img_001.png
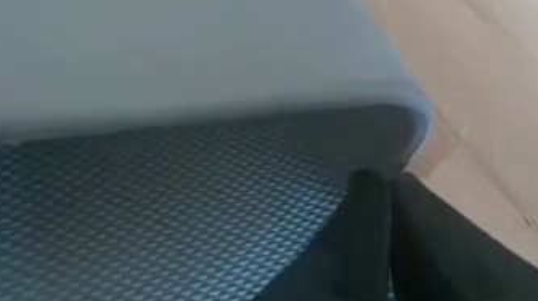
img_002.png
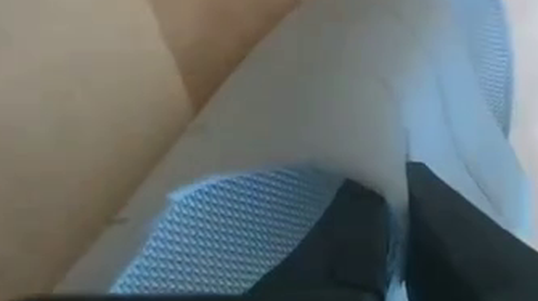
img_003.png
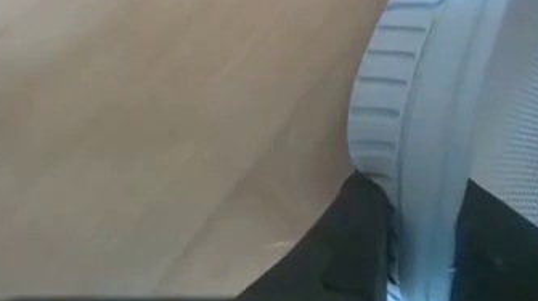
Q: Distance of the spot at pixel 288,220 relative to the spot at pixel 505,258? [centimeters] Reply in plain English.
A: The distance of the spot at pixel 505,258 from the spot at pixel 288,220 is about 5 cm.
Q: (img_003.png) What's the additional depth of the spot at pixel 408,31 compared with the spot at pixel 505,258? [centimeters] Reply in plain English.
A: The depth of the spot at pixel 408,31 exceeds that of the spot at pixel 505,258 by 2 cm.
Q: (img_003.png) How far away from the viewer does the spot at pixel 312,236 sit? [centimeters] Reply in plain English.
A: The distance between the lens and the spot at pixel 312,236 is 8 cm.
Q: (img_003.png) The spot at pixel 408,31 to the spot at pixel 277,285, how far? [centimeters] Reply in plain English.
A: Going straight from the spot at pixel 408,31 to the spot at pixel 277,285 covers 5 cm.
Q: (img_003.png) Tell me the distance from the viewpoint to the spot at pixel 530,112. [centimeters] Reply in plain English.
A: The distance from the camera to the spot at pixel 530,112 comes out to 16 cm.
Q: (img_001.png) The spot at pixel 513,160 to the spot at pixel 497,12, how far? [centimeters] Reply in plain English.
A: The Euclidean distance from the spot at pixel 513,160 to the spot at pixel 497,12 measures 6 cm.
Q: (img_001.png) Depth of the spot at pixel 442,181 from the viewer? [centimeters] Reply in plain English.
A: Relative to the camera, the spot at pixel 442,181 sits at a depth of 15 cm.
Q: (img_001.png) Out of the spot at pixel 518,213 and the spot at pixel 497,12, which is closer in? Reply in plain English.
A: Looking at the spot at pixel 518,213 and the spot at pixel 497,12, what sits nearer the lens is the spot at pixel 518,213.
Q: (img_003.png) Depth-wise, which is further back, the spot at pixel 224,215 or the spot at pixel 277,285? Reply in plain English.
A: Comparing how far the spot at pixel 224,215 and the spot at pixel 277,285 are from the camera, the farther is the spot at pixel 224,215.
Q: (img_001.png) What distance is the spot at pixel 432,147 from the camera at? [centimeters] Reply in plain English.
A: The estimated depth of the spot at pixel 432,147 from the camera is 16 cm.
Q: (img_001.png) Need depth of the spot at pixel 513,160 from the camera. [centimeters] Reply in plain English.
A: The spot at pixel 513,160 has a depth from the camera of 16 cm.
